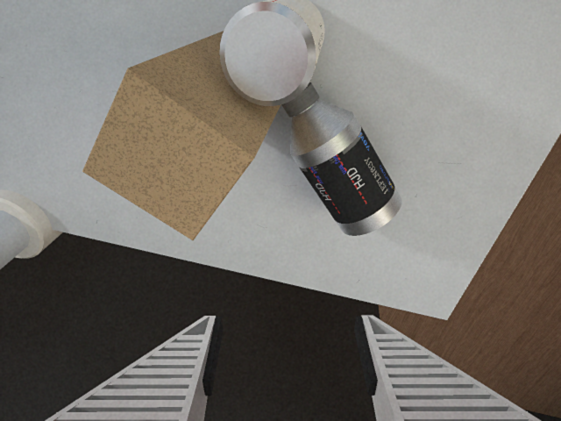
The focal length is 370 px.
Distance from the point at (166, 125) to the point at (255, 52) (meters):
0.063
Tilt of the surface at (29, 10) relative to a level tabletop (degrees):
0
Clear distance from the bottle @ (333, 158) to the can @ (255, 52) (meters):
0.012
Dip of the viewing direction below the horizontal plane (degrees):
58
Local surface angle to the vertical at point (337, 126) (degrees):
38
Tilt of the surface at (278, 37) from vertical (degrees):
90
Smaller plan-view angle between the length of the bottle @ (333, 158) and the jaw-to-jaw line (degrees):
57
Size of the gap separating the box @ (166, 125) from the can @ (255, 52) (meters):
0.005
